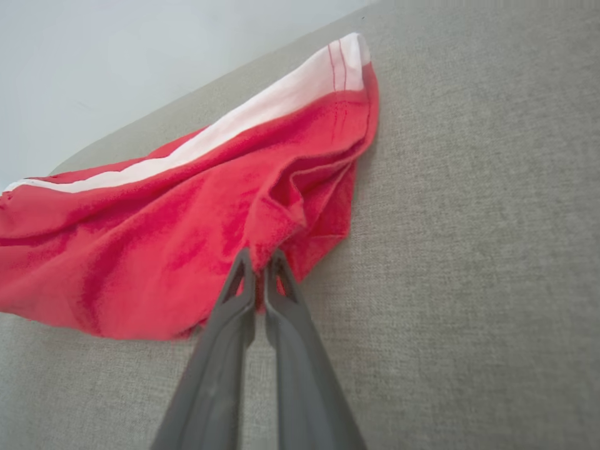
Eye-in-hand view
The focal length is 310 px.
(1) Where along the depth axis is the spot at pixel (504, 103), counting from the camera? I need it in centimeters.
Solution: That's 12.7 centimetres.
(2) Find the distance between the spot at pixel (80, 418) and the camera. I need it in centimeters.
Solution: Looks like 13.2 centimetres.
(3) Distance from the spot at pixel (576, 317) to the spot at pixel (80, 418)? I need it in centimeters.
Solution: I'd say 19.3 centimetres.
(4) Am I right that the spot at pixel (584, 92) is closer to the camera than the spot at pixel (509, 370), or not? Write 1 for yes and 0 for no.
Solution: 0
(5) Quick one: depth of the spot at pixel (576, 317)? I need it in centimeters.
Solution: The depth is 8.6 centimetres.
